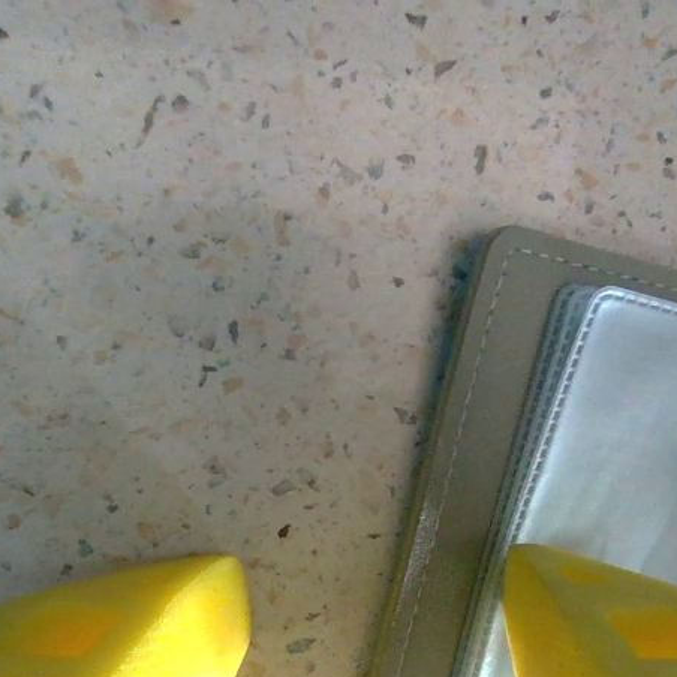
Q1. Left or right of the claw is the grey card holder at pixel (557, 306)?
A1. right

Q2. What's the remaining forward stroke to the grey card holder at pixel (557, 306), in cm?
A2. 1.9

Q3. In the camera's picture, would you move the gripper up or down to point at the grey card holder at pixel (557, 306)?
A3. up

